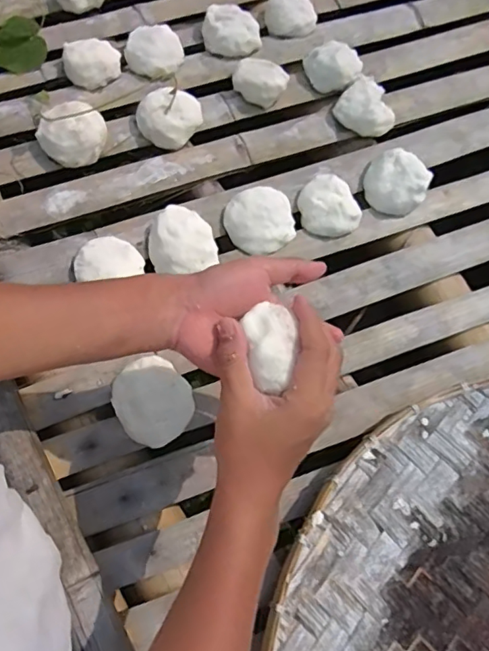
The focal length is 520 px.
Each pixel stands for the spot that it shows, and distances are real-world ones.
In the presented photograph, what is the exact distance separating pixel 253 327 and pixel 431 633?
375 mm

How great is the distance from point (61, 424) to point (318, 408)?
0.963 ft

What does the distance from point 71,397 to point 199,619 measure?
27.5 cm

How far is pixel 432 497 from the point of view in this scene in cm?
59.4

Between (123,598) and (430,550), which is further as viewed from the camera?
(430,550)

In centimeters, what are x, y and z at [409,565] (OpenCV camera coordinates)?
(15.4, 23.9, 57.1)

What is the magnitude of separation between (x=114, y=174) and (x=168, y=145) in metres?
0.083

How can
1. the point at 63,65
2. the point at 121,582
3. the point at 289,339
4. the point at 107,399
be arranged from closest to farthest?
the point at 289,339
the point at 121,582
the point at 107,399
the point at 63,65

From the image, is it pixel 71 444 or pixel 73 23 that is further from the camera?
pixel 73 23

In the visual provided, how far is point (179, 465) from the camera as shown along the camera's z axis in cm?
55.0

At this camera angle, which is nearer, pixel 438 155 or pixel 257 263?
pixel 257 263

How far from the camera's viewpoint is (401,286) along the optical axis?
683mm

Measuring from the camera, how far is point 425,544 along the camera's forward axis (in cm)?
58.1

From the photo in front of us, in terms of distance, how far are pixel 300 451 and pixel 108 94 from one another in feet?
1.795

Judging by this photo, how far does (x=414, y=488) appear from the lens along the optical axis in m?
0.590

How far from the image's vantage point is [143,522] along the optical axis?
53.0cm

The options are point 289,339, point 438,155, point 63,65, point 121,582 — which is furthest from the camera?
point 438,155

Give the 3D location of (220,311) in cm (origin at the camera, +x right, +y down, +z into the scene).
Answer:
(-2.3, -1.1, 40.5)

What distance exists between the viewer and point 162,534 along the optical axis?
1.737ft

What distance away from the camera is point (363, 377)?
25.22 inches

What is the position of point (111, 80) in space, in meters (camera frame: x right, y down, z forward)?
(-0.187, -0.336, 0.673)

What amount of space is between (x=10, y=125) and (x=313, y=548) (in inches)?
24.06

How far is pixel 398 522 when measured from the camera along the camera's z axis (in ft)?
1.894
